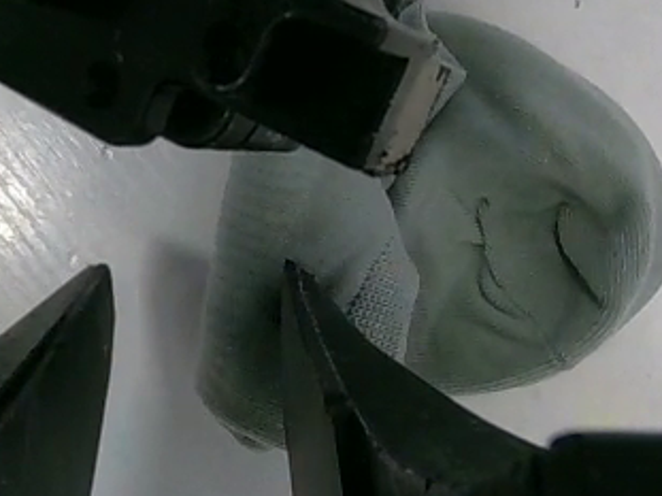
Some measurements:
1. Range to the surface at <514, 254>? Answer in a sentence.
It's 6.6 in away.
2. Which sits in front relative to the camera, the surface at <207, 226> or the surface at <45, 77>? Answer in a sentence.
It looks like the surface at <45, 77> is nearer.
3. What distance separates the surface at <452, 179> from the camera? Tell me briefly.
6.5 in.
